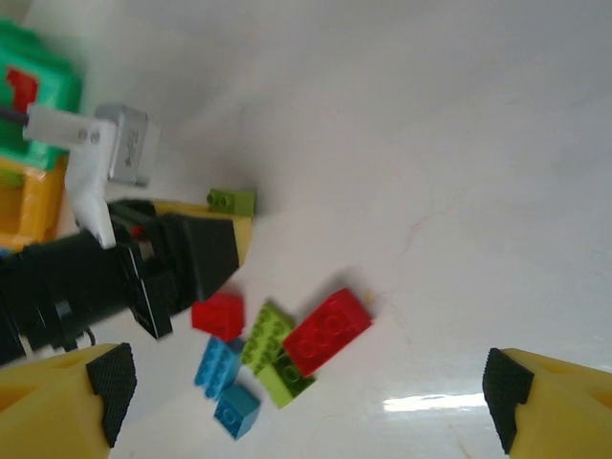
camera range to the spot at column 304, row 360: 271 mm
the green bin at pixel column 53, row 86 depth value: 404 mm
the spot at column 360, row 273 observed depth: 260 mm
depth at the spot at column 492, row 148: 202 mm
the spot at column 436, row 328 depth estimate: 233 mm
distance from camera to the spot at column 382, row 151: 238 mm
camera range to the spot at column 306, row 292: 289 mm
